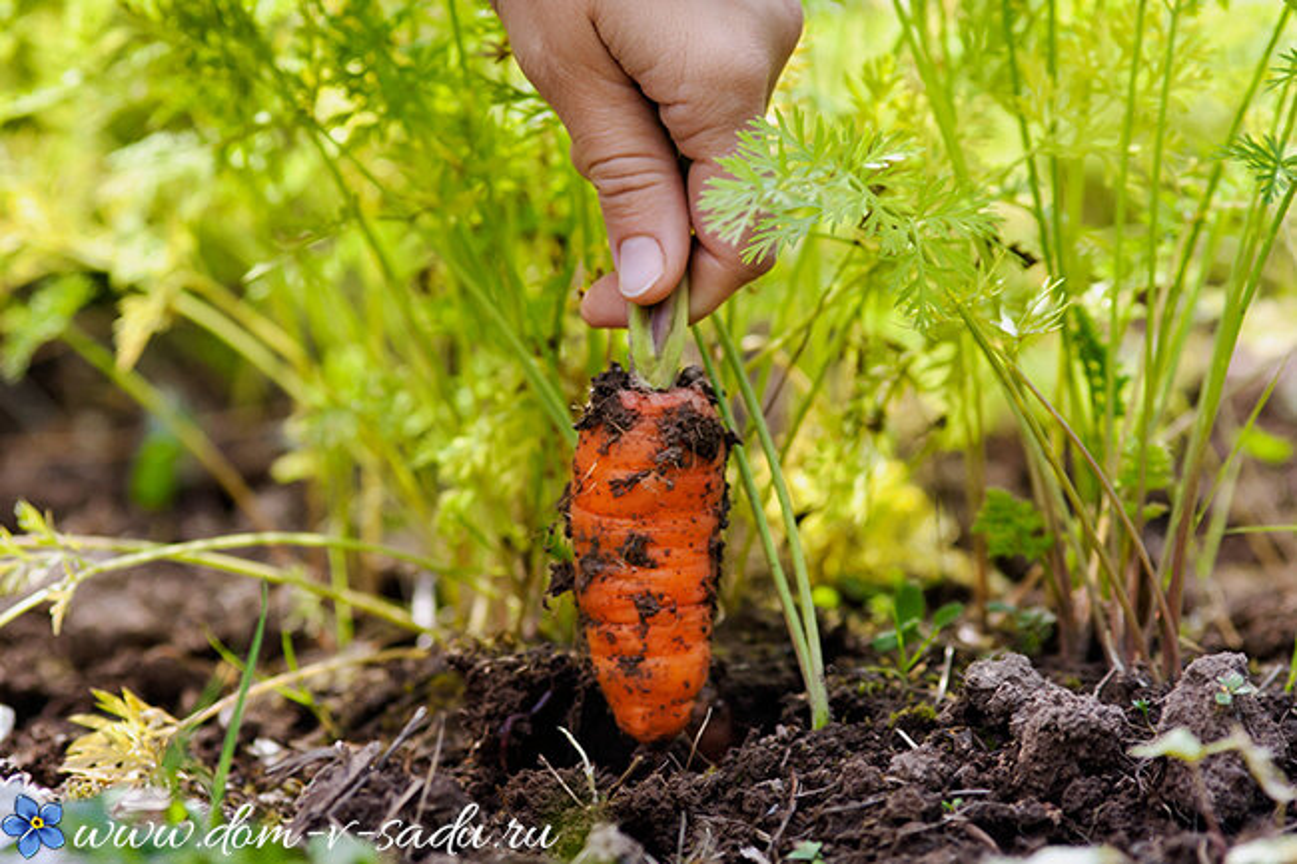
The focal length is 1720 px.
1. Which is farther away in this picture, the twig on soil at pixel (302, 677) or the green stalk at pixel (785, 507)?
twig on soil
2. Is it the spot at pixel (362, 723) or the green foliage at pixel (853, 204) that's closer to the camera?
green foliage at pixel (853, 204)
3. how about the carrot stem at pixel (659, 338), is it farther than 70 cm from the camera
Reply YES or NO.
NO
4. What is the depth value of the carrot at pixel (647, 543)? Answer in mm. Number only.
511
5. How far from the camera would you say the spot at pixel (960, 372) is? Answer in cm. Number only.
57.2
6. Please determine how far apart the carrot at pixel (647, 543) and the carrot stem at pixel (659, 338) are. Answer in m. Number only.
0.062
